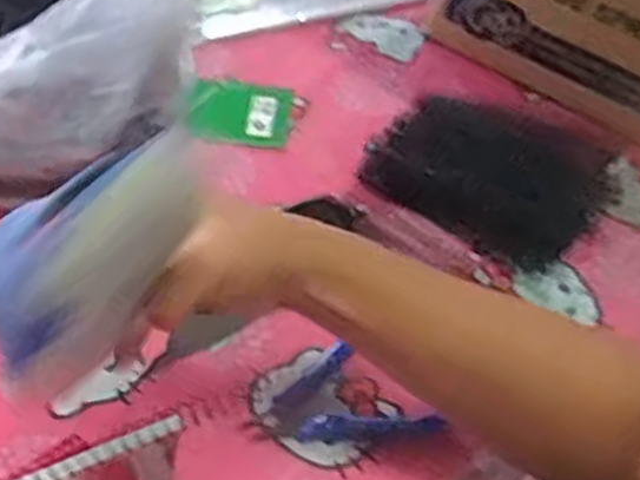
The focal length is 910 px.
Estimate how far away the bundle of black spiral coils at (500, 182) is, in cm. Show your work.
Edge pixels: (372, 140), (595, 223)
Actual size ≈ 17.6 cm
Size in pixels = √((595 - 372)² + (223 - 140)²) = 238 px
Depth = focal length × actual size / size in pixels = 910 × 17.6 / 238 = 67.3 cm
